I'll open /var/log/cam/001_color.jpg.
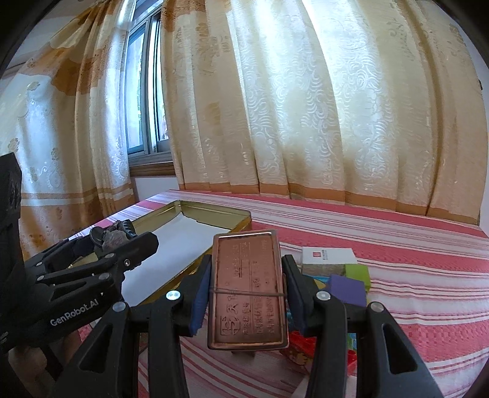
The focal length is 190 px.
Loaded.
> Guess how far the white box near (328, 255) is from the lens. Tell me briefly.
The white box near (328, 255) sits about 23.0 cm away.
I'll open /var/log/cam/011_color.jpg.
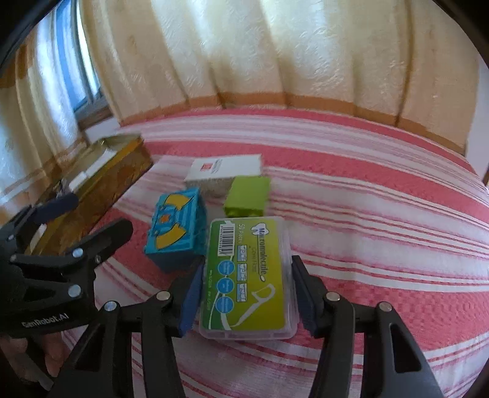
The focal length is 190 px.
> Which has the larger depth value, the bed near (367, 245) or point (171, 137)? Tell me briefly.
Point (171, 137).
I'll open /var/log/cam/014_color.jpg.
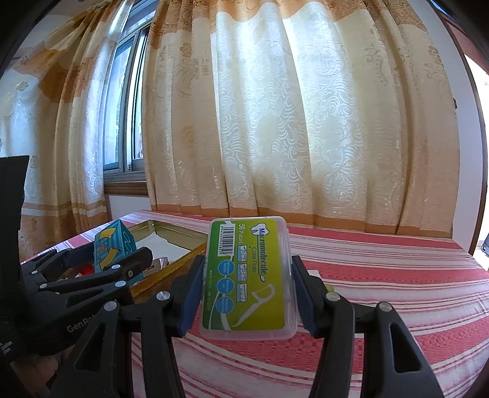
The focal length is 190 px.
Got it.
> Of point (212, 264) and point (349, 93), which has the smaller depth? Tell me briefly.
Going with point (212, 264).
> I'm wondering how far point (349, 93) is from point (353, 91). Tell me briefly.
I'd say 1.5 cm.
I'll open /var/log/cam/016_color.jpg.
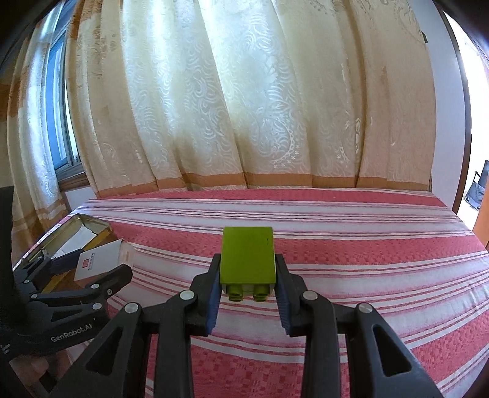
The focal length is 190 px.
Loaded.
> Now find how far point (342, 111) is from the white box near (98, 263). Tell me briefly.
I'd say 45.6 cm.
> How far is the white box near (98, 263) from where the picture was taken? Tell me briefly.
Roughly 13.9 cm.
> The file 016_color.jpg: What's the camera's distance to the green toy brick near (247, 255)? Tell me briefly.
Roughly 10.5 cm from the viewpoint.
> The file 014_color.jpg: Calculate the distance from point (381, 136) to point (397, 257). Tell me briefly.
It's about 29.7 cm.
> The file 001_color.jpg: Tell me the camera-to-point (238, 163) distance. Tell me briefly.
Close to 54.1 cm.
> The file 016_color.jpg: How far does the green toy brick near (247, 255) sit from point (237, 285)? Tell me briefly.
Roughly 1.8 cm in a straight line.
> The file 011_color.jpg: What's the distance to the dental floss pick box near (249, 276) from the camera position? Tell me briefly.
Somewhere near 9.8 cm.
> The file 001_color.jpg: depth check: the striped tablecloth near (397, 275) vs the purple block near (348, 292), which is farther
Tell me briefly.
The striped tablecloth is more distant.
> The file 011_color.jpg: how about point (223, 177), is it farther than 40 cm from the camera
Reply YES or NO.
NO
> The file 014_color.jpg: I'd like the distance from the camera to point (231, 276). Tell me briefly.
It's roughly 10.0 cm from the lens.
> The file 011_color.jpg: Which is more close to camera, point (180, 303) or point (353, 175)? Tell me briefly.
Point (180, 303) is closer.
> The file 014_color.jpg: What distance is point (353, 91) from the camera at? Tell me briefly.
Point (353, 91) sits about 33.6 cm away.
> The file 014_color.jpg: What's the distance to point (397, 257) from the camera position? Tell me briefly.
It's roughly 30.4 cm from the lens.
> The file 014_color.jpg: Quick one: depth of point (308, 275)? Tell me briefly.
That's 9.2 cm.
